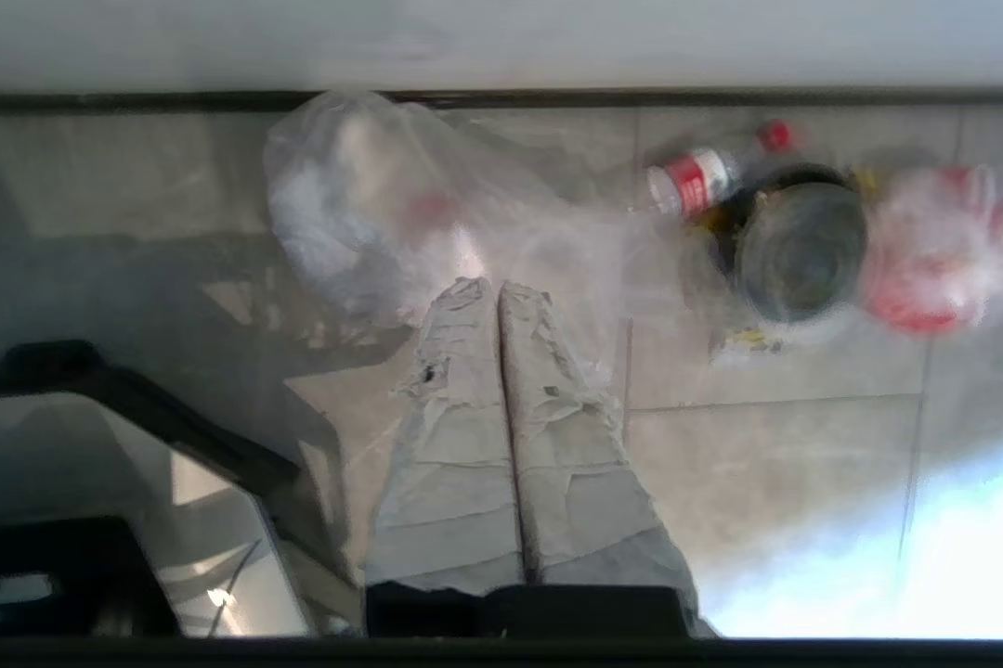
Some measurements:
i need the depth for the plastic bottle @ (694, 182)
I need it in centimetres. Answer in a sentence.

The camera is separated from the plastic bottle @ (694, 182) by 65.1 centimetres.

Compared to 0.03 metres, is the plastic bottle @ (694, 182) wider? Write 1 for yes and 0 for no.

1

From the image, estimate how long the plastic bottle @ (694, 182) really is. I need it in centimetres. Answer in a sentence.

In the real world, the longest dimension of the plastic bottle @ (694, 182) is about 17.0 centimetres.

